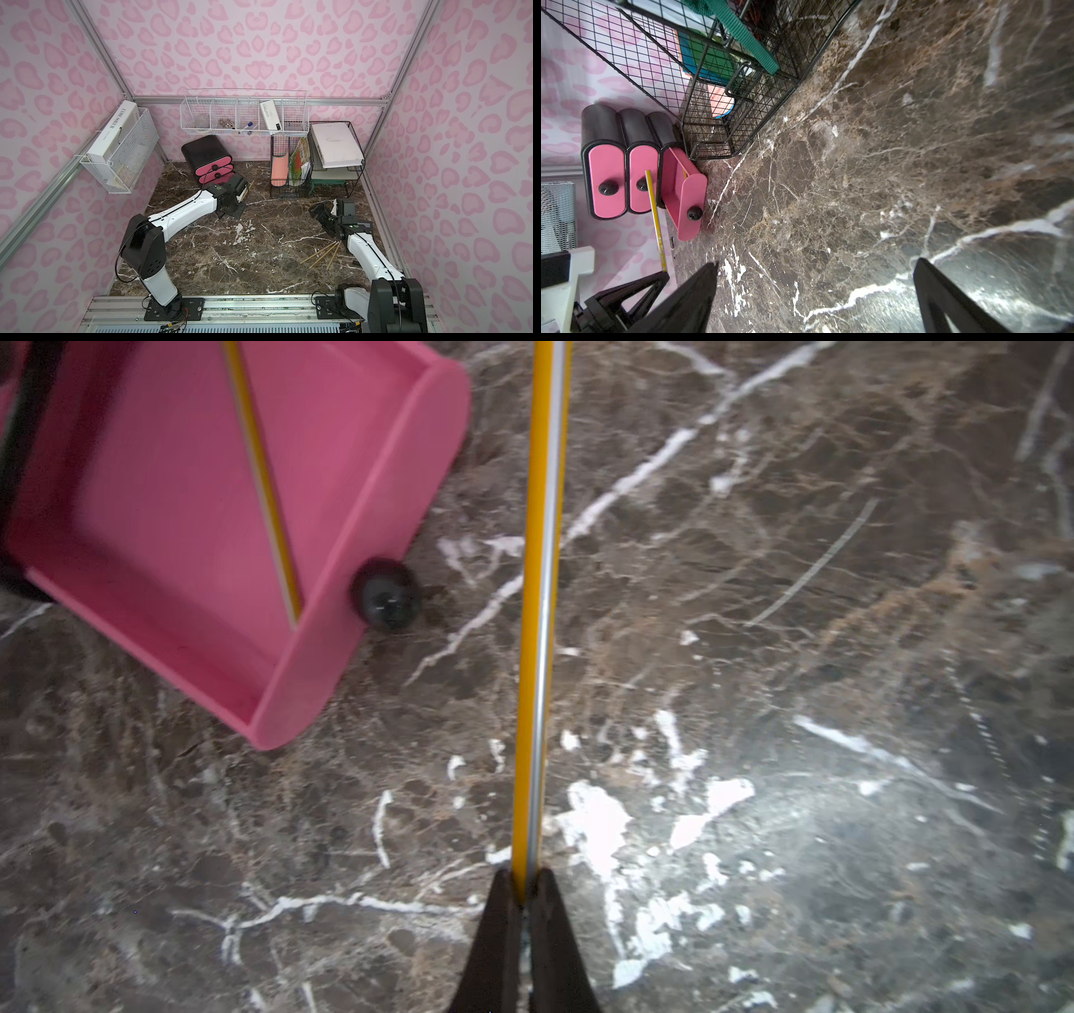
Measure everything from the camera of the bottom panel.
Distance (the open bottom drawer at <173, 514>, pixel <590, 916>) (centimetres) = 29.1
pixel <290, 802> / pixel <323, 602> distance (centimetres) = 12.9
camera proximity pixel <323, 602> vs pixel <108, 428> = pixel <323, 602>
true distance pixel <883, 672> to pixel <805, 430> (centimetres) = 10.1
the open bottom drawer at <173, 514> distance from viewpoint (centimetres) = 19.5
pixel <590, 916> farther than pixel <883, 672> by (centimetres) = 3.4
distance from camera to pixel <290, 802> (centimetres) = 21.9
d(pixel <812, 884>, pixel <108, 428>) (centimetres) = 40.3
